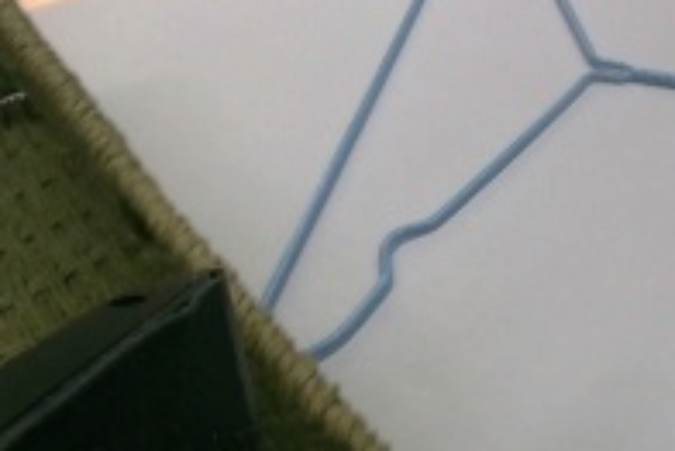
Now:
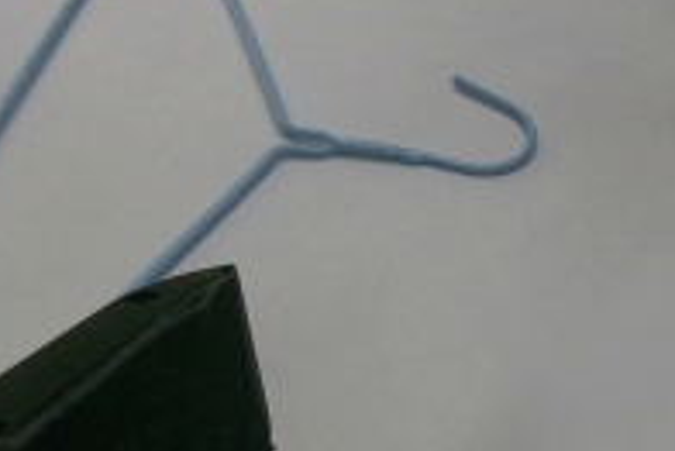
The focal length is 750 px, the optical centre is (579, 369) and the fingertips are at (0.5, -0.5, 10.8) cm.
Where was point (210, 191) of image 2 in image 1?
[540, 102]
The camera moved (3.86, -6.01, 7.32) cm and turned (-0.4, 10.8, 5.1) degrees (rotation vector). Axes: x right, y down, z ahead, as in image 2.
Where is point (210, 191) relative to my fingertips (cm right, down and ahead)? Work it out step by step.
Match in image 1: (540, 102)
Lens distortion: small
With the camera's turn undone = (540, 102) rotated by (0.4, -10.8, -5.1) degrees = (370, 99)
Disparity in x = 370 - 210 = 160 px
Pixels from centre = 370 - 579 = -209 px
Depth = (focal length × move right - pixels from centre × move ahead) / disparity = (750 × 3.86 - (-209) × 7.32) / 160 = (2895 - (-1529.88)) / 160 = 4424.88 / 160 = 27.7 cm
Right of the camera = (x - centre x) × depth / focal length = (210 - 579) × 27.7 / 750 = -13.6 cm
Down from the camera = (y - centre y) × depth / focal length = (191 - 369) × 27.7 / 750 = -6.6 cm
Offset = (right, down, depth) - fingertips = (-13.6, -6.6, 27.7) - (0.5, -0.5, 10.8) = (-14.1, -6.1, 16.9) cm
Between the fingers? no
